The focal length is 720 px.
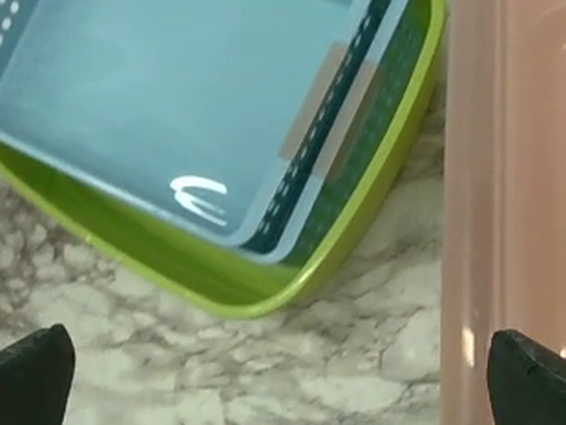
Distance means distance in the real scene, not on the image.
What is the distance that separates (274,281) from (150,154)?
0.453 feet

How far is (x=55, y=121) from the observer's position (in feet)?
1.898

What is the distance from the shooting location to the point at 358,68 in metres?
0.466

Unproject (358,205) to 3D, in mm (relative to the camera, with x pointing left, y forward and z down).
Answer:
(-47, 441, -4)

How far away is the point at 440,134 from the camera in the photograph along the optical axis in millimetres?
515

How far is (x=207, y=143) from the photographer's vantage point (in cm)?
55.0

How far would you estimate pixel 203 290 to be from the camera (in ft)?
1.604

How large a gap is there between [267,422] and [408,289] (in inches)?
5.58

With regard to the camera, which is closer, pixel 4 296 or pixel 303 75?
pixel 303 75

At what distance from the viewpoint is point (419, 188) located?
20.13 inches

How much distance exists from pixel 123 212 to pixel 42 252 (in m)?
0.112

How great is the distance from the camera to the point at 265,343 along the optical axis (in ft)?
1.750

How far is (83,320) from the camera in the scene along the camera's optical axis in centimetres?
61.8

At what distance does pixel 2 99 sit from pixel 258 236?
10.91 inches

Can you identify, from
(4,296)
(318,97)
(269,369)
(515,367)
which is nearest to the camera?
(515,367)

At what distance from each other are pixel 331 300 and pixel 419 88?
0.546ft

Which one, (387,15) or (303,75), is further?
(303,75)

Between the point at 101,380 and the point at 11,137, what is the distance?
216mm

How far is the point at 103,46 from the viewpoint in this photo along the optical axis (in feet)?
1.906

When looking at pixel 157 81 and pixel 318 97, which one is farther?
pixel 157 81

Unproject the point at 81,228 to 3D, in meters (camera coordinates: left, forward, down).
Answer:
(0.150, 0.536, 0.013)

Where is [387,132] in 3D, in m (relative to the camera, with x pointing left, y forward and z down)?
(-0.065, 0.443, -0.049)

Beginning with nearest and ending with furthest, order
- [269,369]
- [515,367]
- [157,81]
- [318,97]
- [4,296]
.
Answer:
[515,367], [318,97], [269,369], [157,81], [4,296]
